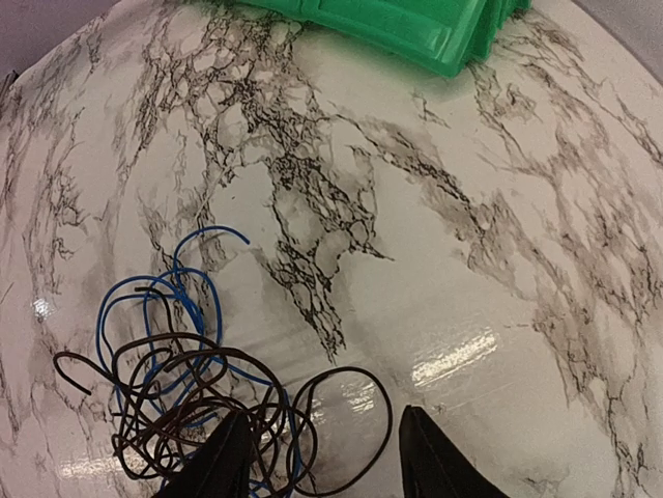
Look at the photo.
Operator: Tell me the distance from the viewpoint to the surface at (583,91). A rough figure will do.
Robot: 0.19 m
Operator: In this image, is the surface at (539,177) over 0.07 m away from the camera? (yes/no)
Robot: yes
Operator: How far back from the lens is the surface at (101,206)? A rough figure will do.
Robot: 0.23 m
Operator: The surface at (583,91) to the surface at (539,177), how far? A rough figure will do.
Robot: 0.09 m
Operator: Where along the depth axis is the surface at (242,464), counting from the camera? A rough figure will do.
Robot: 0.08 m
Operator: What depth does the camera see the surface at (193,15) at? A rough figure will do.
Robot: 0.30 m
